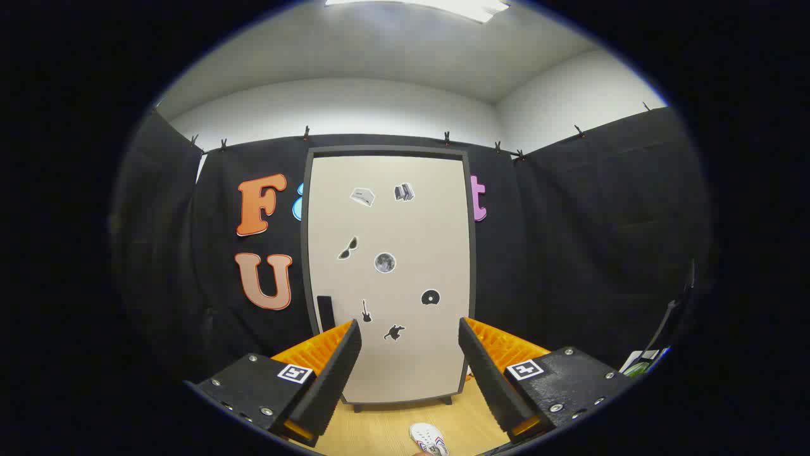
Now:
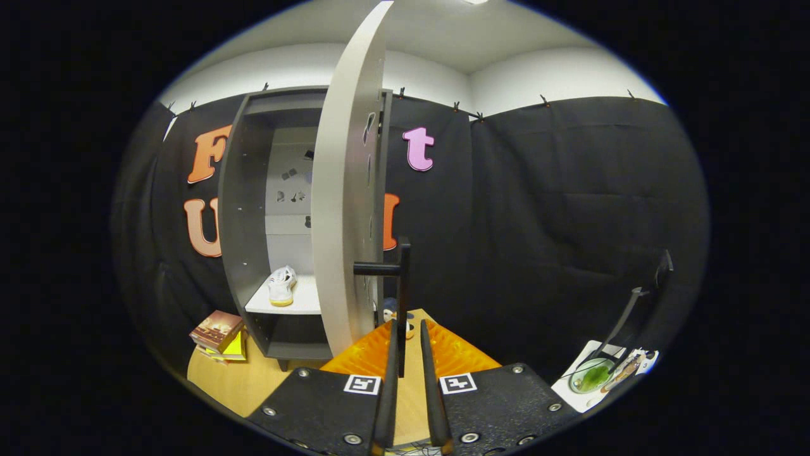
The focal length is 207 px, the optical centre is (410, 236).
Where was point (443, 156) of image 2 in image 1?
[495, 203]
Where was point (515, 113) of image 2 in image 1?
[554, 148]
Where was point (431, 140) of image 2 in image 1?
[483, 188]
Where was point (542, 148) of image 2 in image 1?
[585, 184]
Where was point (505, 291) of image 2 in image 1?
[563, 324]
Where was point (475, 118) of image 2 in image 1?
[516, 157]
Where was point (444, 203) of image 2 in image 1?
[503, 248]
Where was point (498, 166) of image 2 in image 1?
[547, 205]
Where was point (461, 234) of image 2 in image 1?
[520, 275]
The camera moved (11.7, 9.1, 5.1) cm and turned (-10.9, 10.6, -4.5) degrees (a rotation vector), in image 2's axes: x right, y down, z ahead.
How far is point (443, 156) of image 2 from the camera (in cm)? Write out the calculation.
Same point in image 1: (495, 203)
Lens distortion: too large to triangulate
Depth by eye ≈ 97.9 cm
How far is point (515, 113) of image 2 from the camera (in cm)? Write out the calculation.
Same point in image 1: (554, 148)
Lens distortion: too large to triangulate
Depth by eye ≈ 78.9 cm
